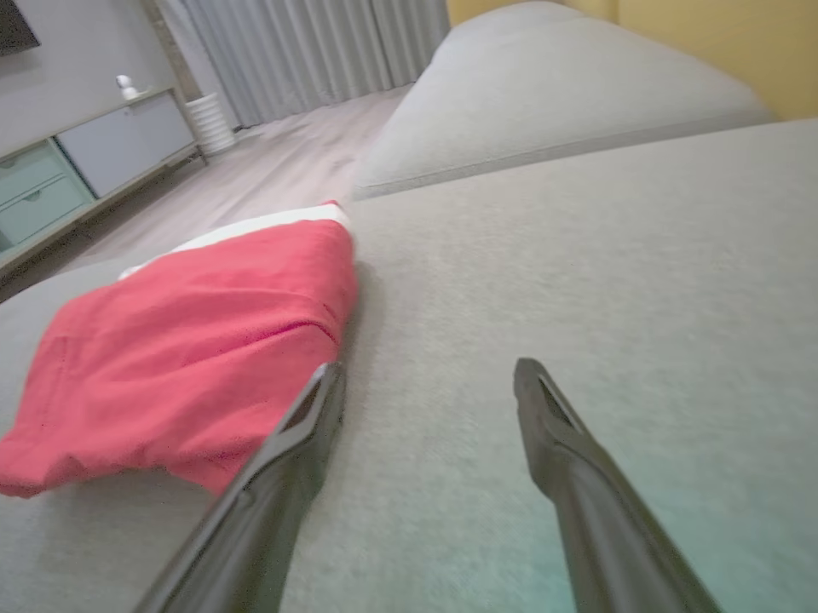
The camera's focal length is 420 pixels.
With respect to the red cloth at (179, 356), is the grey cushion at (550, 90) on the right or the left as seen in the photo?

Right

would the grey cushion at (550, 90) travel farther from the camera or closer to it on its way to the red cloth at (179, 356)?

Closer

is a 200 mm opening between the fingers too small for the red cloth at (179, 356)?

No

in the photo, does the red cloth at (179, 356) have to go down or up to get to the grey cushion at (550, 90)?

Up

